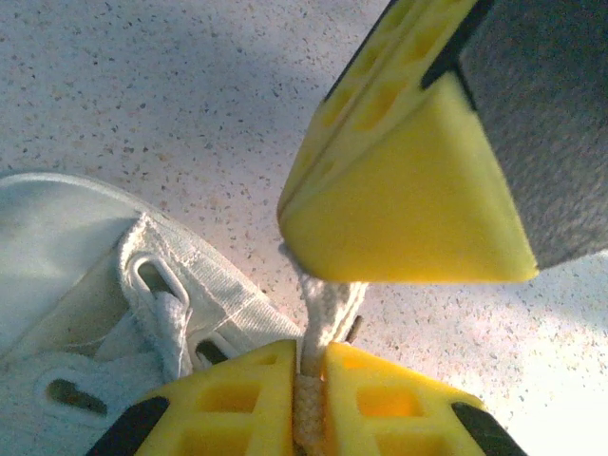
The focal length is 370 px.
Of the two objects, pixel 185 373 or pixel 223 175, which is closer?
pixel 185 373

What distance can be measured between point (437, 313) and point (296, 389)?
163 mm

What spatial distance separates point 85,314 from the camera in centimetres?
10.7

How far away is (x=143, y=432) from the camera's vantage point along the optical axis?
0.06 m

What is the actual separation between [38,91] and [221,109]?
0.289 ft

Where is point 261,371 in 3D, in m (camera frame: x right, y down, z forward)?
(-0.008, 0.029, 0.074)

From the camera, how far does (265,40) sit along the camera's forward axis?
249 mm

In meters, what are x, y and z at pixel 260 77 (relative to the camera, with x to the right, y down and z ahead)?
(-0.028, -0.096, 0.235)

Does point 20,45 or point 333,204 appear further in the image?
point 20,45

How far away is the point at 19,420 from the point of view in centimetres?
9.5

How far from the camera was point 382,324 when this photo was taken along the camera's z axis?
0.674ft

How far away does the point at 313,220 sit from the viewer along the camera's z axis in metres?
0.06

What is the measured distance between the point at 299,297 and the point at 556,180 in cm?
15.1

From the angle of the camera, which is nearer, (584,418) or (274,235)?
(274,235)

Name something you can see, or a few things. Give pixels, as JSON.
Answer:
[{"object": "white lace", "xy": [328, 304]}]

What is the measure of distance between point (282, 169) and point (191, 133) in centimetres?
5.4

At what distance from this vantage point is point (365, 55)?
0.08 m

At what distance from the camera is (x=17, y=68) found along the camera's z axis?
174 millimetres
